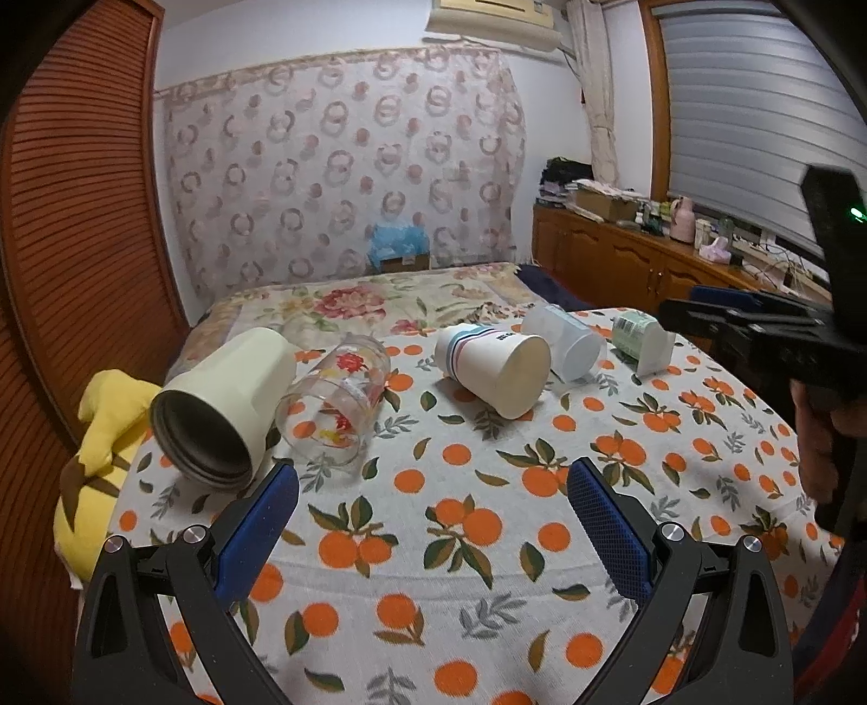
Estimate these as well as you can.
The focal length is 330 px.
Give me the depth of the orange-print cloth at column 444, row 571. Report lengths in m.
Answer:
0.16
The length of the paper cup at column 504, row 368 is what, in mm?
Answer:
101
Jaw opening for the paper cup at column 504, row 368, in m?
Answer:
0.06
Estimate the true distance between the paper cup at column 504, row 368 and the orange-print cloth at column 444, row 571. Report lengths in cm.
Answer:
14
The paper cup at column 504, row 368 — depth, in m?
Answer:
0.24
